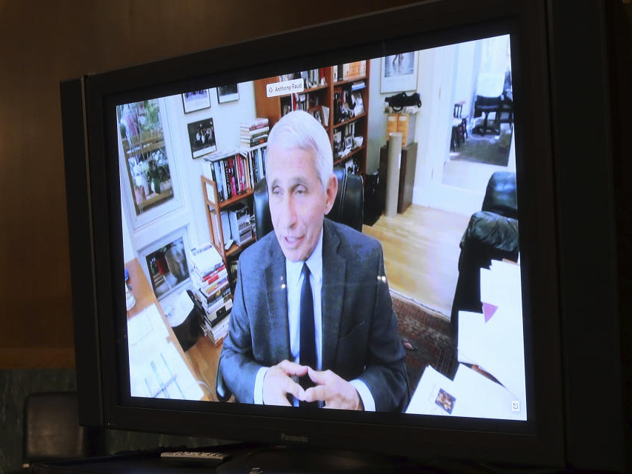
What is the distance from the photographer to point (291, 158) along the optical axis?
5.72 ft

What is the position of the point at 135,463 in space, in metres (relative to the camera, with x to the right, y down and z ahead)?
(-0.52, 0.65, 1.82)

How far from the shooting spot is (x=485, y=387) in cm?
148

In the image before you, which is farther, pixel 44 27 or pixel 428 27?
pixel 44 27

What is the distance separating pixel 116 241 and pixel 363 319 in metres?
0.86

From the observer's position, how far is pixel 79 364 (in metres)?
2.07

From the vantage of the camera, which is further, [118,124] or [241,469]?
[118,124]

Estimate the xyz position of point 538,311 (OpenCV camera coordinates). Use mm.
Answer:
(491, 165, 1414)

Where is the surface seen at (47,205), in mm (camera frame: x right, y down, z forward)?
(-1218, -143, 2876)

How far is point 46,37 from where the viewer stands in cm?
284

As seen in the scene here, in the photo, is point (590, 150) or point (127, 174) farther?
point (127, 174)

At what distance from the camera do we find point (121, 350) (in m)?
2.02

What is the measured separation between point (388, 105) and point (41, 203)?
6.30ft

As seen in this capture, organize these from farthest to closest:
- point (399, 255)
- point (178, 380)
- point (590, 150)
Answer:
point (178, 380), point (399, 255), point (590, 150)

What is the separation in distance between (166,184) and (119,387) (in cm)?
67

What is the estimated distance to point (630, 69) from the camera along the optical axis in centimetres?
170

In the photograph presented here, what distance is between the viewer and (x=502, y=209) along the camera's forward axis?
1474 millimetres

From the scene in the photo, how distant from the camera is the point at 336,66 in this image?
169cm

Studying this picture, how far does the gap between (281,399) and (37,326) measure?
5.30 ft

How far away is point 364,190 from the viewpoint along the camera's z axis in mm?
1655

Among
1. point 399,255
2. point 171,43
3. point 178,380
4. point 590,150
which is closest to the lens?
point 590,150

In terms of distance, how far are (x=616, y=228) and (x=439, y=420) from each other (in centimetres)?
60

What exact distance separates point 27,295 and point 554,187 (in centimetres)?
240
